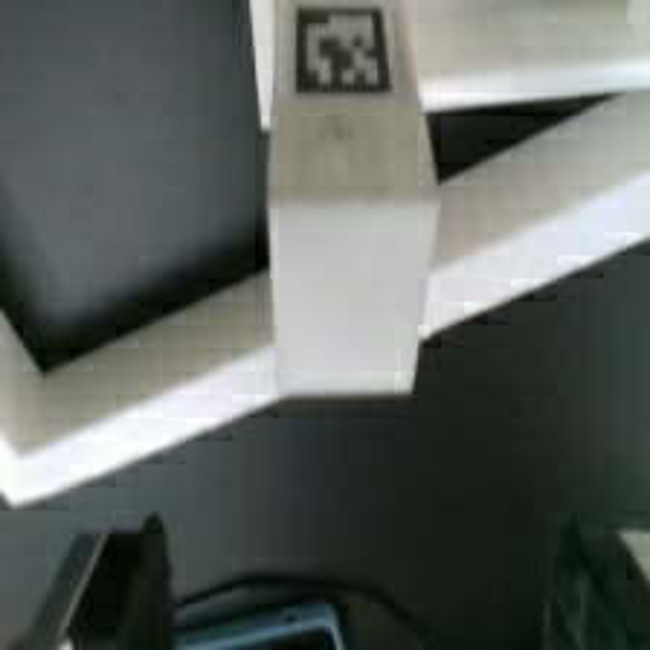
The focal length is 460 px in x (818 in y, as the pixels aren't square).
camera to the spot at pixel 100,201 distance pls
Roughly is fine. 21 cm
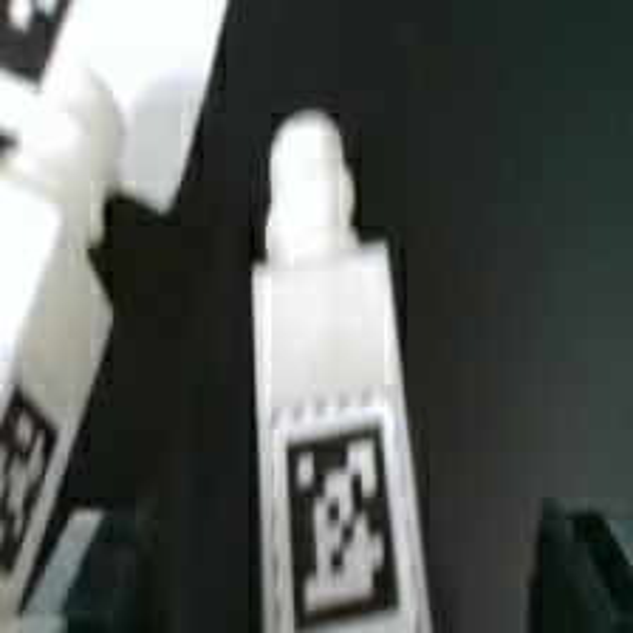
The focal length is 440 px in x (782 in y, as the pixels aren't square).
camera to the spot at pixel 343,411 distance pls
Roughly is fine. 9 cm
